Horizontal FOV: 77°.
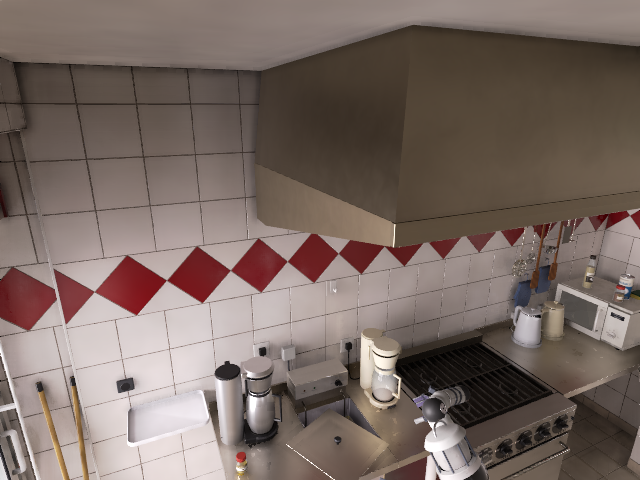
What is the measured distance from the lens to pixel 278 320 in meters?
2.071

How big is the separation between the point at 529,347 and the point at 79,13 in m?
2.793

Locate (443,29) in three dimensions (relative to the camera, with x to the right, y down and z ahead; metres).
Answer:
(0.248, -0.423, 0.808)

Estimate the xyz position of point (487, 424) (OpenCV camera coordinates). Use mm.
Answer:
(815, 897, 1955)

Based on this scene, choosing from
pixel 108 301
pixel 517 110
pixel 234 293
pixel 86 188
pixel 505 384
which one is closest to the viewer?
pixel 517 110

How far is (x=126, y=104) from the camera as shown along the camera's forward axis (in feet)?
5.012

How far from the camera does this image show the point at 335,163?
1.077m

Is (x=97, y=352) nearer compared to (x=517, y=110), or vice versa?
(x=517, y=110)

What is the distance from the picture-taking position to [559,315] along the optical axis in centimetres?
263.0

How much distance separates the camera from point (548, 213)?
101.7 cm

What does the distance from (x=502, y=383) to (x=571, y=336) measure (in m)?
0.854

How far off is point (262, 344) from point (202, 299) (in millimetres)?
409

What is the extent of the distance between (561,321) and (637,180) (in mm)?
1794

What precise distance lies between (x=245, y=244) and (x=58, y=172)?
783 millimetres

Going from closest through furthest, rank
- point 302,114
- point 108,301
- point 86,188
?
1. point 302,114
2. point 86,188
3. point 108,301

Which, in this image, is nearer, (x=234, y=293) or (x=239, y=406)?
(x=239, y=406)

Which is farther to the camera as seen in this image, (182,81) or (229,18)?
(182,81)

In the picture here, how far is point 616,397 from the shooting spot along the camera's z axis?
3.093 meters

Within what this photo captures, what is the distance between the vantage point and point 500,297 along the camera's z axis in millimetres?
2739

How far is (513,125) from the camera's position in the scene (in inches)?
36.34

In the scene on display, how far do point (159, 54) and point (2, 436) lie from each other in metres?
1.637

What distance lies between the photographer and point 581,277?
2930 mm

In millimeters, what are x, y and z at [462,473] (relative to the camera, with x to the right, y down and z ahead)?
(447, 732, 1260)
